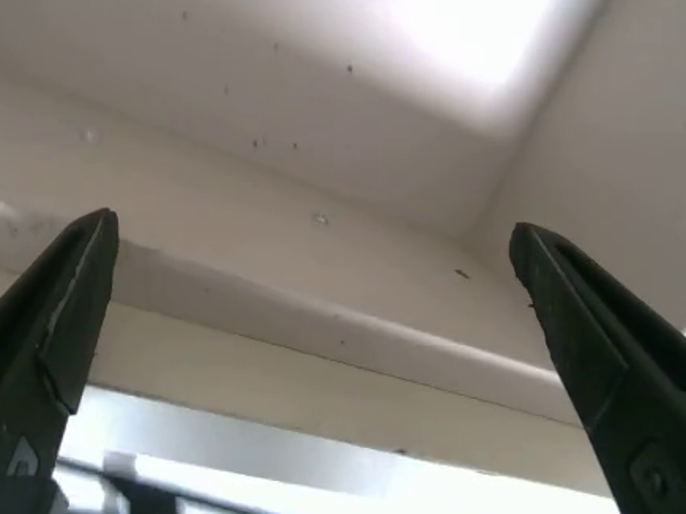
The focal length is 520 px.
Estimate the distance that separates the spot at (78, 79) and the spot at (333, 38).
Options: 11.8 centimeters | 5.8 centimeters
11.8 centimeters

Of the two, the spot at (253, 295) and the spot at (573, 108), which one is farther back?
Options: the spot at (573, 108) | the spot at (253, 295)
the spot at (573, 108)

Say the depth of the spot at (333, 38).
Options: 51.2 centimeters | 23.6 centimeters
23.6 centimeters

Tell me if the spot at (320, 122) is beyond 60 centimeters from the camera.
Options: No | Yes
No

